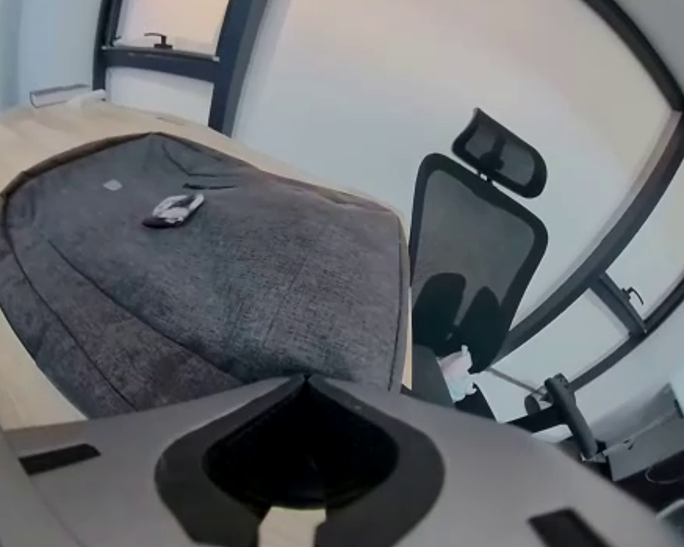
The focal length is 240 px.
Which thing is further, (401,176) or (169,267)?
(401,176)

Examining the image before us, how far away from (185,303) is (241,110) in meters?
0.965

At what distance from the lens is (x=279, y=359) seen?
118 mm

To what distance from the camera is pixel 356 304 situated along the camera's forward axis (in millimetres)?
134

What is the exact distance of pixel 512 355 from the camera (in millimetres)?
1127

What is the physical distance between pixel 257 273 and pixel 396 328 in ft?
0.291

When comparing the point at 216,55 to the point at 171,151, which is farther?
the point at 216,55

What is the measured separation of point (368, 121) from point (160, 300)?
83.1cm

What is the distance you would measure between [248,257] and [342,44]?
2.811 feet

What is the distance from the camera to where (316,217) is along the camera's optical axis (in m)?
0.175

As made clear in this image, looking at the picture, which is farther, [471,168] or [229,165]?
[471,168]

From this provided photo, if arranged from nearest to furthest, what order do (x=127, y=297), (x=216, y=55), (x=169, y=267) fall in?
(x=127, y=297), (x=169, y=267), (x=216, y=55)

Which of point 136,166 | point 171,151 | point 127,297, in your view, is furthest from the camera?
point 171,151

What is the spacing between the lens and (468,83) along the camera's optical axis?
58.8cm

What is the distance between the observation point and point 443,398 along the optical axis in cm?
28.0

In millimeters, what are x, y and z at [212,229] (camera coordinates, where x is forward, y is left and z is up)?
(163, 99, 34)

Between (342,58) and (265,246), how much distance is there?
0.829 metres

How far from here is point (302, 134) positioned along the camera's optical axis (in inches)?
31.03

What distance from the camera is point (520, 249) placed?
2.117 feet

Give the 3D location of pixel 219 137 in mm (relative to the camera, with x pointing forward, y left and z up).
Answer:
(502, 307, 353)

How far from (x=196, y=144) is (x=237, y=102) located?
0.649m

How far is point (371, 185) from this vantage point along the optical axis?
861 mm

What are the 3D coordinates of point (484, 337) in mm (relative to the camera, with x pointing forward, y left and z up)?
(669, -434, -195)
